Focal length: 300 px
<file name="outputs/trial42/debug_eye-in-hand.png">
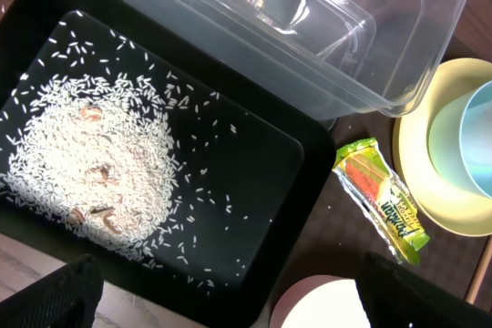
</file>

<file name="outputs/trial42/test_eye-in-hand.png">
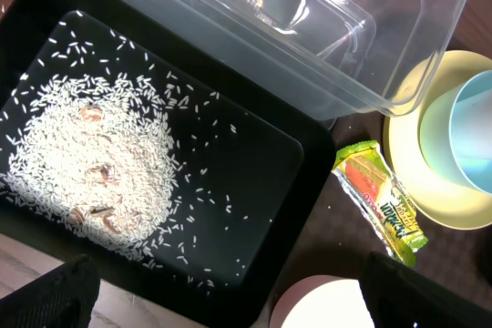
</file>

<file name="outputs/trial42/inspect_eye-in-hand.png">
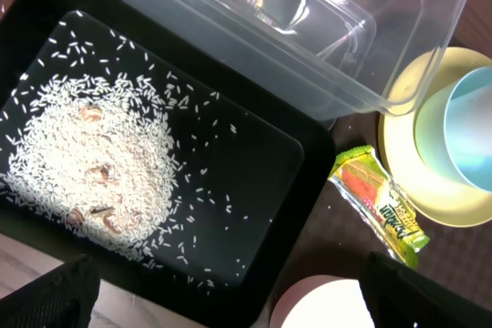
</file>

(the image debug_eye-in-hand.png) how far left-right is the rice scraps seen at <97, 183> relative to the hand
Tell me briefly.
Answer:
Maybe 0.108 m left.
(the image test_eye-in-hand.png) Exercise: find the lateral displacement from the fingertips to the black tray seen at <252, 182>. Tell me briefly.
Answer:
0.025 m right, roughly.
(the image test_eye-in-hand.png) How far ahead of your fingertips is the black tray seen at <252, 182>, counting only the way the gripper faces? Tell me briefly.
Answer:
0.171 m forward.
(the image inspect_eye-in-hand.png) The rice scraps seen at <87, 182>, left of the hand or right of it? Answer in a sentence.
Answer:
It's left for the rice scraps seen at <87, 182>.
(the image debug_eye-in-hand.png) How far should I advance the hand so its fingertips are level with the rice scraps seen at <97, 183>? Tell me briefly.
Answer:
0.145 m in the pointing direction.
